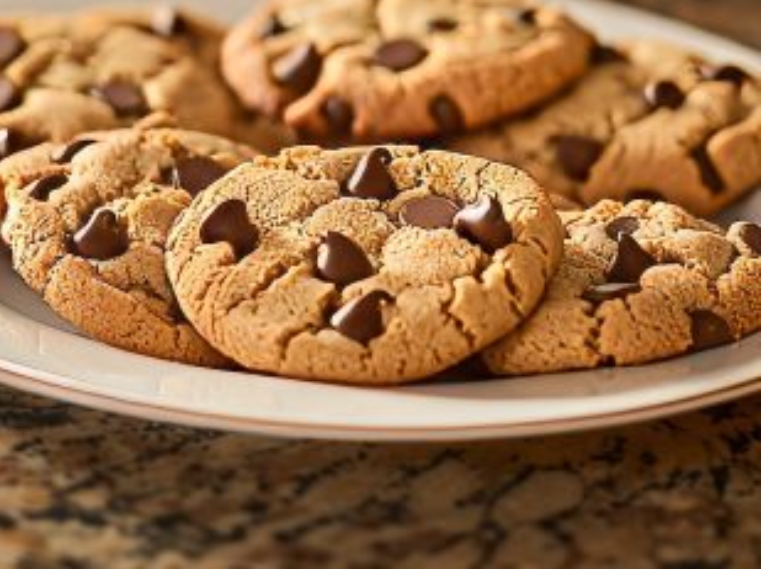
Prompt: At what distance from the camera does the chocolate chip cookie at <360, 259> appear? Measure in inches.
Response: The chocolate chip cookie at <360, 259> sits 26.5 in from the camera.

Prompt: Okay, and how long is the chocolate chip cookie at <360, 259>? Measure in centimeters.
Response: Tip to tip, the chocolate chip cookie at <360, 259> measures about 7.3 cm.

